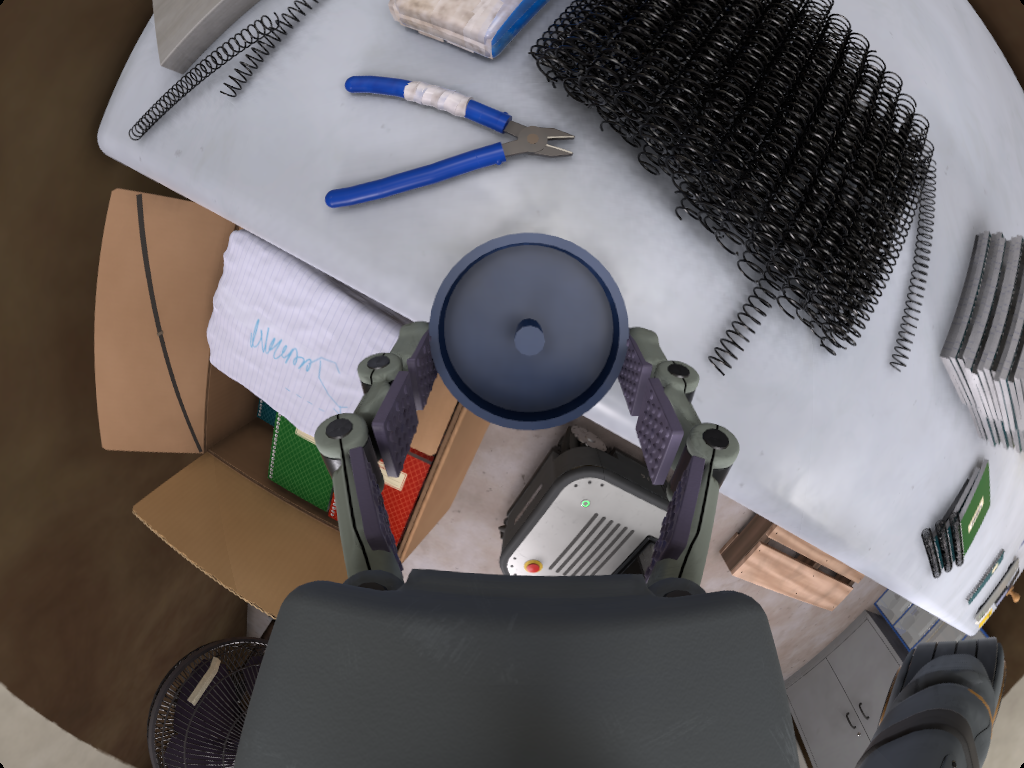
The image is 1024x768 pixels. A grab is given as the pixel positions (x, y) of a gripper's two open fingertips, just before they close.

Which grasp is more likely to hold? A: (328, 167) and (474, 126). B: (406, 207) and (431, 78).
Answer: B

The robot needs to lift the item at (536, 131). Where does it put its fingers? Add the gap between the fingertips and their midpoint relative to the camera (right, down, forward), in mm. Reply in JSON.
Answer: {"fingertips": [[429, 204], [465, 85]], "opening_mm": 75, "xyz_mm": [-35, -133, 180]}

